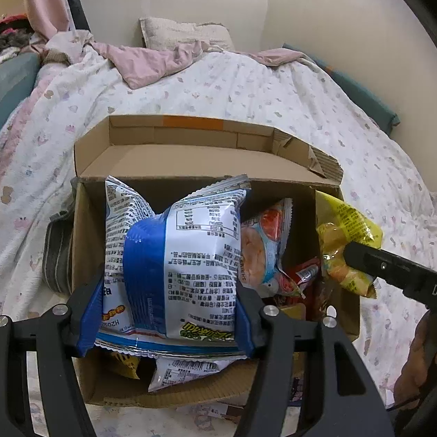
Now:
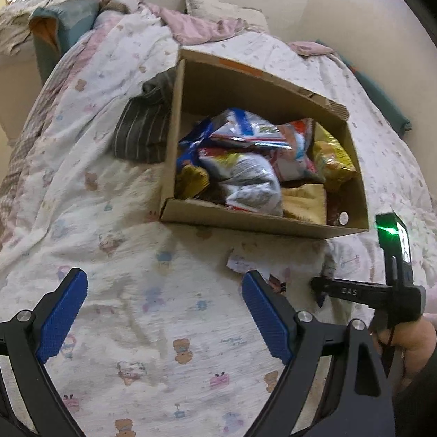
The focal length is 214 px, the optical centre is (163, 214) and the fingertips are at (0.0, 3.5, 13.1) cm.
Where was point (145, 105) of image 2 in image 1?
[68, 227]
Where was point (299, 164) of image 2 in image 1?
[268, 288]
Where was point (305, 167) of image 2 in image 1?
[276, 290]
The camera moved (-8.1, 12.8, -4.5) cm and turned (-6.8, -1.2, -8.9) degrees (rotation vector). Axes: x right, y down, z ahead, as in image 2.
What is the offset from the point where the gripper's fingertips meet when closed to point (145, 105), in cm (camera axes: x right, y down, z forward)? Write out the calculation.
Same point in image 1: (68, 227)
Lens distortion: too large to triangulate
Estimated depth ~ 28.3 cm
Right of the camera ~ -2.7 cm
Down from the camera ~ -15.8 cm
From the fingertips = (right, down, depth) - fingertips = (-2.7, -15.8, 28.3) - (0.0, 3.5, 13.1) = (-2.7, -19.3, 15.2) cm
Would closing now pinch that exact spot? no
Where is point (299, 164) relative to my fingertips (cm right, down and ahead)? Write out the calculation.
Same point in image 1: (268, 288)
Lens distortion: too large to triangulate
Estimated depth ~ 22.9 cm
Right of the camera ~ 17.4 cm
Down from the camera ~ -6.3 cm
From the fingertips = (right, down, depth) - fingertips = (17.4, -6.3, 22.9) - (0.0, 3.5, 13.1) = (17.4, -9.8, 9.8) cm
Would closing now pinch that exact spot? no
